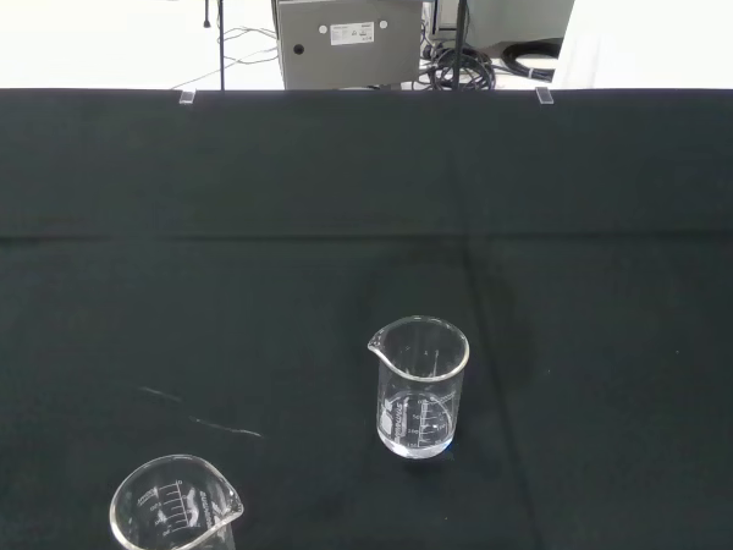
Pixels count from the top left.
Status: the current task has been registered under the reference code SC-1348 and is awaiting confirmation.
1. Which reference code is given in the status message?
The reference code given is SC-1348.
2. does point (660, 441) sit closer to the lens than the grey box at pixel (343, 29) does
Write 1 for yes and 0 for no.
1
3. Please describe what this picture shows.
Two transparent beakers with printed markings are on a dark cloth-like surface, one of them cut off by the bottom edge of the picture, with a grey box and cables visible in the background.
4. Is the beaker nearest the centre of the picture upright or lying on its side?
The beaker is standing upright.
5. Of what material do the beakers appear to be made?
Clear glass
